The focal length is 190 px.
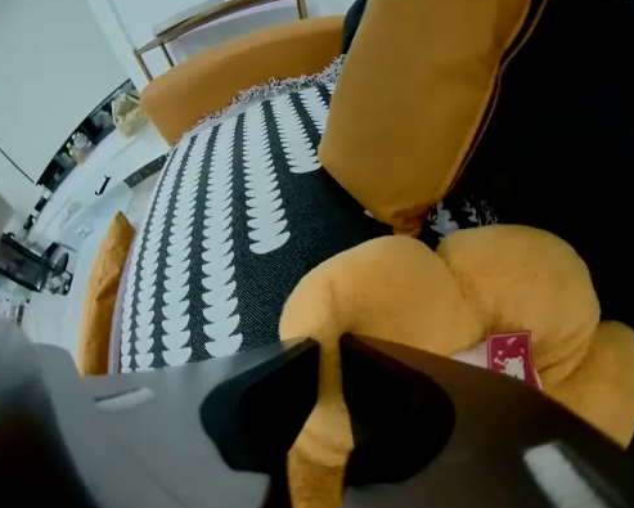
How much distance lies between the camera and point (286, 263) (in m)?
0.188

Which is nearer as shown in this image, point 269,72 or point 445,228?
point 445,228

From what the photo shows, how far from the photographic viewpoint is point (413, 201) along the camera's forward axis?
0.149 meters

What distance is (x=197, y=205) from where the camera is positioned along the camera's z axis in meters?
0.264

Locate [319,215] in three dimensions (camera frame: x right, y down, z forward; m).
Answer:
(0.003, -0.041, 0.205)

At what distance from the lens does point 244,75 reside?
0.329 metres

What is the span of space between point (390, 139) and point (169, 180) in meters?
0.412

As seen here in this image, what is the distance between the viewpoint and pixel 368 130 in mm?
151

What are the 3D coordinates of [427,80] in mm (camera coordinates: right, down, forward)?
(78, -123, 97)

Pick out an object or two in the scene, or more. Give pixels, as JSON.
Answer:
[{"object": "flower-shaped orange pillow", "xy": [525, 282]}, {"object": "square orange pillow", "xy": [435, 52]}]

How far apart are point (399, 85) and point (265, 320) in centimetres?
22.4

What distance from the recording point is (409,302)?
0.112 m

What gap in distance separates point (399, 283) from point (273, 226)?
14.8cm

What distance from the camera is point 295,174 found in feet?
0.799

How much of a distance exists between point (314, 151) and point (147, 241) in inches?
11.90

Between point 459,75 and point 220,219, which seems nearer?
point 459,75

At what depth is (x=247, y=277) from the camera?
19.0 cm
